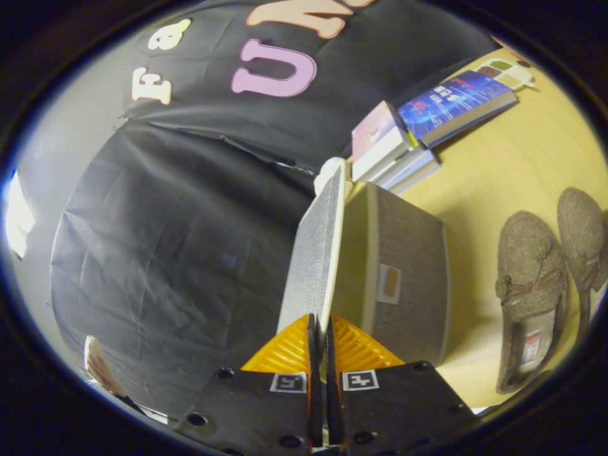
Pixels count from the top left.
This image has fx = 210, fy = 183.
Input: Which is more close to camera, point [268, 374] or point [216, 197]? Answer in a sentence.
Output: Point [268, 374] is nearer.
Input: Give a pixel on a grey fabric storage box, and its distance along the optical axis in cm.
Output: [405, 272], 19.5 cm
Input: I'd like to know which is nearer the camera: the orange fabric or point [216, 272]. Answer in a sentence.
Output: I'd need a view that shows the orange fabric, and this one doesn't.
